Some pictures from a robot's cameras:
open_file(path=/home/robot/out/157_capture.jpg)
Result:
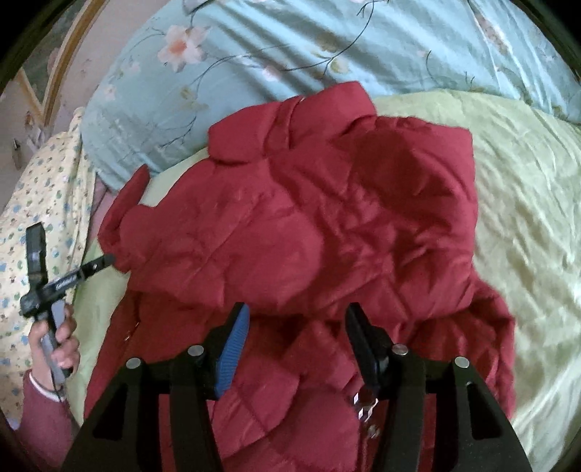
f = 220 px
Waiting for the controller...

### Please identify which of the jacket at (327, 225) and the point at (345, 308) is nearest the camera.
the point at (345, 308)

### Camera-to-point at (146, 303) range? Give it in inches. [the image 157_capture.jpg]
around 9.4 inches

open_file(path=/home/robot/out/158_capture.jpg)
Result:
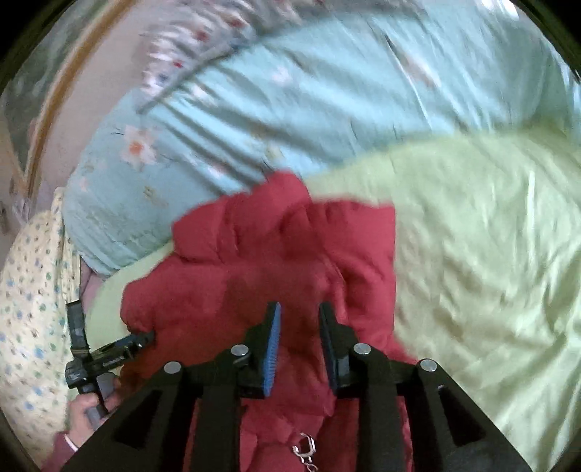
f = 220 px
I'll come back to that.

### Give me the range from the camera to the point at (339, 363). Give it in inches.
around 2.9 inches

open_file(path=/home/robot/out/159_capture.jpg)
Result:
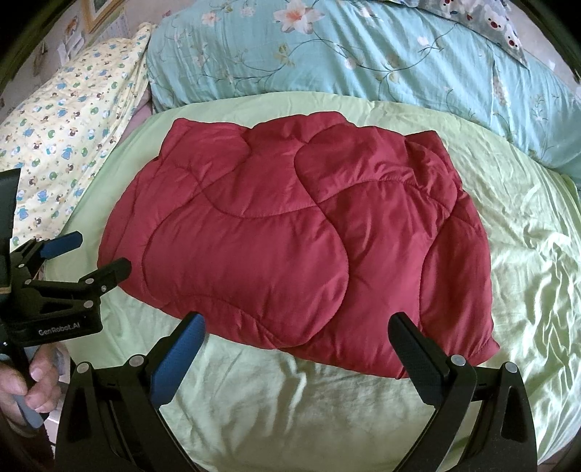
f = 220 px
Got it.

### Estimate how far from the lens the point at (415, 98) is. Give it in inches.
around 15.4 inches

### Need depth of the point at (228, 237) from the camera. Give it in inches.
around 7.4 inches

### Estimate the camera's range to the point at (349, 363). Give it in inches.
around 6.0 inches

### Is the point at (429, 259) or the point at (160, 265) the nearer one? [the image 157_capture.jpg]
the point at (429, 259)

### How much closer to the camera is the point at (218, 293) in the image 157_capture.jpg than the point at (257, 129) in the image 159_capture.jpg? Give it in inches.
4.2 inches

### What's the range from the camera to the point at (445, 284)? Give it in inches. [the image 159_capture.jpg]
around 6.0 inches

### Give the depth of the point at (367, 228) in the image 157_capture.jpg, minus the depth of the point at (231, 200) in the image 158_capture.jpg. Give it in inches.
-8.0 inches

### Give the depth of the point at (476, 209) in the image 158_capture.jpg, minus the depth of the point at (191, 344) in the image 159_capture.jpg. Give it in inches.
4.7 inches

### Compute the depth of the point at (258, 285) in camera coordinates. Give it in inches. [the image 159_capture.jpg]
around 6.6 inches

